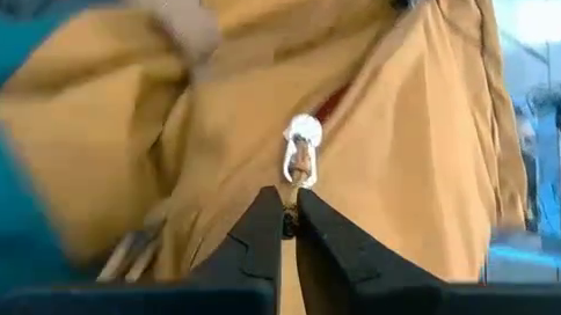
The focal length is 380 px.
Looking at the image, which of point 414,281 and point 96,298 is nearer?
point 96,298

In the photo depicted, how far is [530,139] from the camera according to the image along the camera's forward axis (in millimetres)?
2592

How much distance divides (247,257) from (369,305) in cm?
2.2

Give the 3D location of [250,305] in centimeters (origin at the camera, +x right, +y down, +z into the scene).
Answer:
(-0.3, 1.3, 3.4)

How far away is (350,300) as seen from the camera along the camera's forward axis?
61 millimetres

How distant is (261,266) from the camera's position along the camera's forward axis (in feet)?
0.207

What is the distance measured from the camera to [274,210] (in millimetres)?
89

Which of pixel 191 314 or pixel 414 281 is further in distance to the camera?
pixel 414 281

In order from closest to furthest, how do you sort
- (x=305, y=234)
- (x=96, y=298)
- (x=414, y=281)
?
(x=96, y=298) → (x=414, y=281) → (x=305, y=234)

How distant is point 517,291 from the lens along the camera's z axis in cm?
3.6

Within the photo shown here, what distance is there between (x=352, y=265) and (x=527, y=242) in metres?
2.912

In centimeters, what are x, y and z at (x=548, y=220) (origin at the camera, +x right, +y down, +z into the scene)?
(164.5, 38.5, 243.1)

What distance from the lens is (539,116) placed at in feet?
8.505

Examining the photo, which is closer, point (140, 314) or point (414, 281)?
point (140, 314)

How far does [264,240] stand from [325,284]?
0.014 metres

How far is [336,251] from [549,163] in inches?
115.97

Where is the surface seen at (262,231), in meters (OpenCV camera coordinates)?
(-0.004, 0.015, 0.077)

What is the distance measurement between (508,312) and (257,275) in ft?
0.114

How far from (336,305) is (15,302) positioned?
5.0 cm

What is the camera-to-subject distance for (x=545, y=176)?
248.5cm

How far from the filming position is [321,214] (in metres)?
0.087

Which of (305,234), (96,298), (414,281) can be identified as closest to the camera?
(96,298)

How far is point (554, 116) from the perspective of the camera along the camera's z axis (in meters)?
2.534
